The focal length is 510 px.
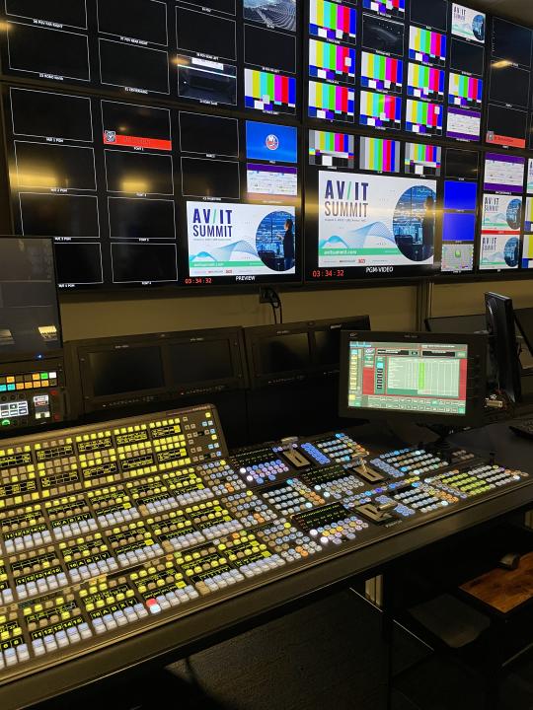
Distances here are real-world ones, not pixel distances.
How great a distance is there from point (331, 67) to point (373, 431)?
63.7 inches

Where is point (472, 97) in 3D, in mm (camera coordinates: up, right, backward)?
(1387, 1106, -2730)

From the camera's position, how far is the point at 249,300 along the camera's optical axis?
2.30 m

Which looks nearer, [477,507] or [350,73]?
[477,507]

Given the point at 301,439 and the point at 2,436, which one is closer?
the point at 2,436

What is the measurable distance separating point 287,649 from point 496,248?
2383mm

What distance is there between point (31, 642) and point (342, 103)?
2301 mm

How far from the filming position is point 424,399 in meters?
1.64

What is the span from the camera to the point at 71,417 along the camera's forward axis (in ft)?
4.59

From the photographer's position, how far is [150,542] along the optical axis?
3.53 feet

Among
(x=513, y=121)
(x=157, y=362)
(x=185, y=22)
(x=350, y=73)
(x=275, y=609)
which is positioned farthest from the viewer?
(x=513, y=121)

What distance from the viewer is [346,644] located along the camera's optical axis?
195 cm

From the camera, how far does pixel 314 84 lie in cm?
221

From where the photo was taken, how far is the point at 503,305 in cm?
189

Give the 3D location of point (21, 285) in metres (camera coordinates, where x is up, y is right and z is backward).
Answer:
(0.18, -0.63, -1.31)

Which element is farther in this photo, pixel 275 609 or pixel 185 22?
pixel 185 22

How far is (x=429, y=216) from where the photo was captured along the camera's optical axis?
2.64 m

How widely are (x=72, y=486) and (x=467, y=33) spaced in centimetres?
291

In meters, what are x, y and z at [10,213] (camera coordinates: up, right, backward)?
(0.48, -0.86, -1.71)

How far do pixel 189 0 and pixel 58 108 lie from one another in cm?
67

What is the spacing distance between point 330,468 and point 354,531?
32 centimetres

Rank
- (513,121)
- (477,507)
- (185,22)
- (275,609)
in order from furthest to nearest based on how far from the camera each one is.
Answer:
(513,121) > (185,22) > (477,507) > (275,609)

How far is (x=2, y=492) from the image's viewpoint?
1.19 meters
